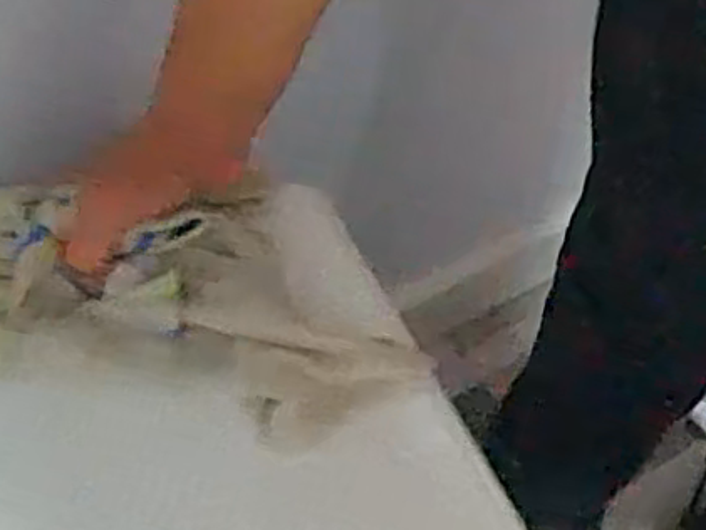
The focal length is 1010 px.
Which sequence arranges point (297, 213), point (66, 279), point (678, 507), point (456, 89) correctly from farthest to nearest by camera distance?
point (678, 507), point (456, 89), point (297, 213), point (66, 279)

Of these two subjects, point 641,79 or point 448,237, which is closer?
point 641,79

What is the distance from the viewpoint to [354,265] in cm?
55.2

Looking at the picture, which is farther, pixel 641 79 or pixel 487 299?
pixel 487 299

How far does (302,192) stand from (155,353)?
0.125 m

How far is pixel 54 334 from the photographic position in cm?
48.2

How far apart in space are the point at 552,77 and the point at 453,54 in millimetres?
85

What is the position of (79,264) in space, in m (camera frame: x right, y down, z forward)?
(-0.136, 0.000, 0.497)

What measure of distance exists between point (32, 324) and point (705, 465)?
702mm

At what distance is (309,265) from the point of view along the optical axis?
0.541 metres

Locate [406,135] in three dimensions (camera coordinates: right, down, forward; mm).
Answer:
(42, -103, 800)

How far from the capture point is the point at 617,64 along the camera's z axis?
586 millimetres

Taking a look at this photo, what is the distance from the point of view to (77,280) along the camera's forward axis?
0.494 m

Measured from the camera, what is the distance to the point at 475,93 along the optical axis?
80.9cm

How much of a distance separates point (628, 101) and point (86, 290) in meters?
0.325

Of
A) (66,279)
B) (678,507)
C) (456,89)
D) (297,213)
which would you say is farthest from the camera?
(678,507)

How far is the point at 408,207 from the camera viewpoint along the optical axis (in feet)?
2.643

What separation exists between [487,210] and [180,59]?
0.388 meters

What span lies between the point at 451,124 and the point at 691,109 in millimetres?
251

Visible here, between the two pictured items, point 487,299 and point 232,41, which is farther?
point 487,299

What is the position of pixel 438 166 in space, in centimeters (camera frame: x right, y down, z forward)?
(6.9, -7.9, 81.2)

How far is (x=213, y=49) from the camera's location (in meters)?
0.504

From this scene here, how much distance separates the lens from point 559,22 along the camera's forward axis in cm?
80.7
